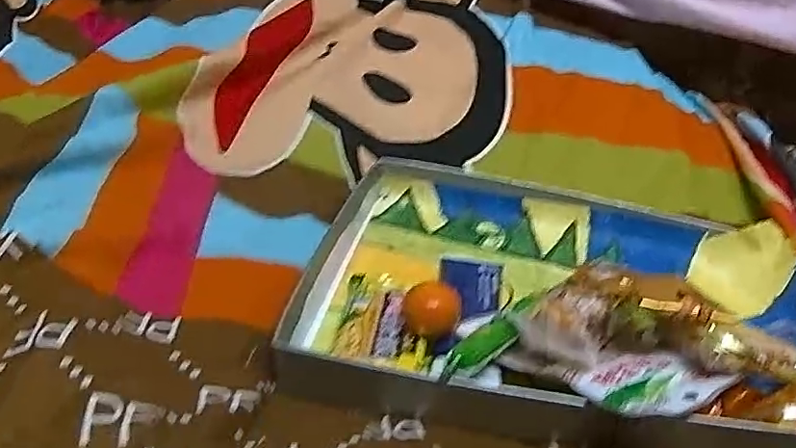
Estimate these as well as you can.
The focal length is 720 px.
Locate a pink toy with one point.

No pink toy in this image.

Can you see the striped monkey-print blanket?

Yes.

Find a grey metal tray. Give the pixel, then the depth in cm.

(426, 388), 36.6 cm

Give the pixel coordinates of a brown patterned blanket.

(59, 396)

